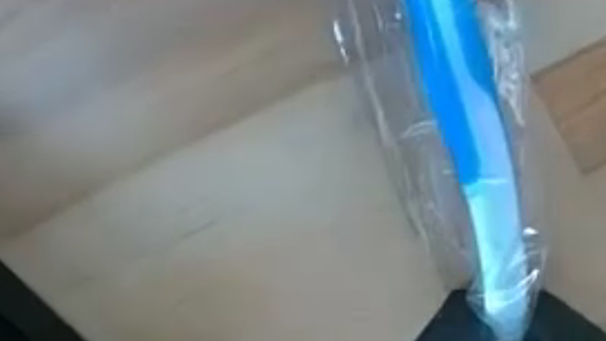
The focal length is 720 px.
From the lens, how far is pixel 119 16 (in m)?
0.080

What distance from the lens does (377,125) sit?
0.081 meters

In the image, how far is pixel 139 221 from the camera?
0.093 meters

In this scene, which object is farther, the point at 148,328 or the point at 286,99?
the point at 148,328

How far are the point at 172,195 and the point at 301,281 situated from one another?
0.74 inches

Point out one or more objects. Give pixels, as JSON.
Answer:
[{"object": "blue toothbrush", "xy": [435, 14]}]

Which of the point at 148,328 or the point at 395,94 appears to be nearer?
the point at 395,94

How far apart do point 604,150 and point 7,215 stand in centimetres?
7.3

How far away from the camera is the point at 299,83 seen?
0.258 ft

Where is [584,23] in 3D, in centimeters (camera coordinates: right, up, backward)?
(2.7, 1.4, -6.7)

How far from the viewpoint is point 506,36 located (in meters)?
0.072

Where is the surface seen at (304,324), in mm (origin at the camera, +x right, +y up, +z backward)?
(0, -20, -95)

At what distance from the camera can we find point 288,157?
0.083 metres

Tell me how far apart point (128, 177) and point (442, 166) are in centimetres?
3.7

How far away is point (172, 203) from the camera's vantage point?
90 millimetres

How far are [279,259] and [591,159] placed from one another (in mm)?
39

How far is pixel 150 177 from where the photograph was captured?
0.292ft
